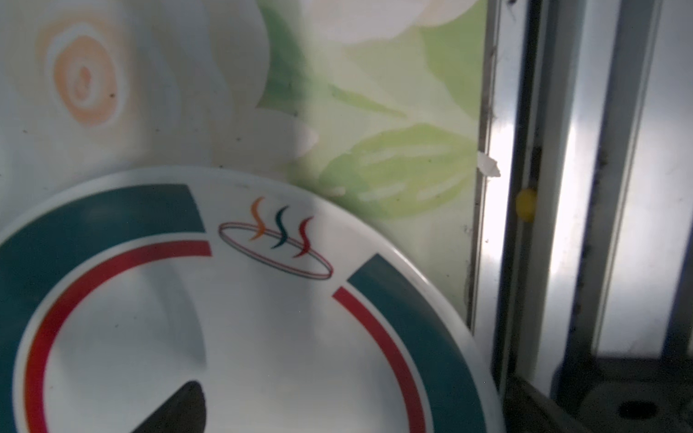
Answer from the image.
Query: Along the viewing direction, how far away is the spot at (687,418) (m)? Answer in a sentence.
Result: The camera depth at the spot at (687,418) is 0.088 m.
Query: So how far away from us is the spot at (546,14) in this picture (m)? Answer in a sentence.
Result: The spot at (546,14) appears at a camera distance of 0.097 m.
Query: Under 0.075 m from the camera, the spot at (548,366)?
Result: No
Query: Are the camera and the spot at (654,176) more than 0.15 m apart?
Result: No
